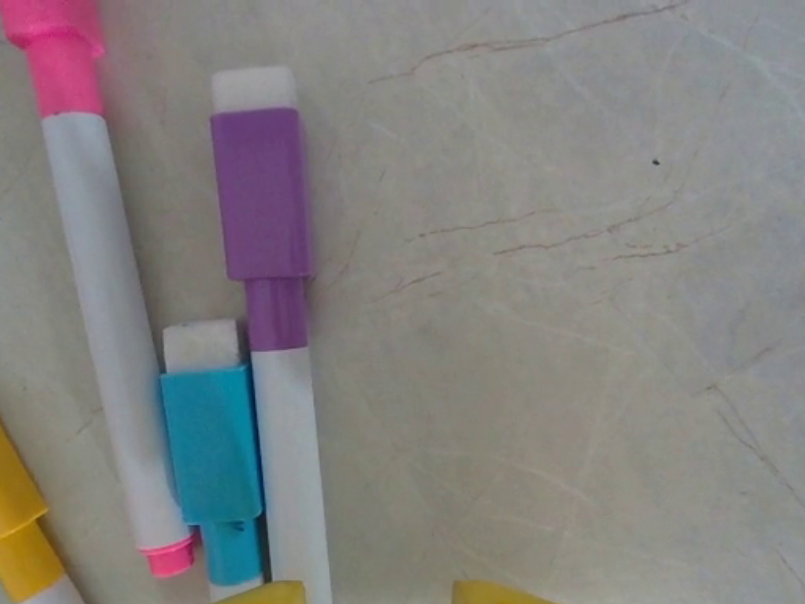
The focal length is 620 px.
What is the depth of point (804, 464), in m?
0.103
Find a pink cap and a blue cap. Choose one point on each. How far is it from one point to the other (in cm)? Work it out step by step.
Pink cap: at (167, 560), depth ≈ 10.1 cm
Blue cap: at (210, 402), depth ≈ 9.4 cm
Difference across the image ≈ 2.7 cm
Depth difference = 10.1 - 9.4 = 0.7 cm
Straight-line distance = √(difference across the image² + depth difference²) = √(2.7² + 0.7²) = 2.8 cm
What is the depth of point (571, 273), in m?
0.100
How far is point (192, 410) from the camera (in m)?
0.095
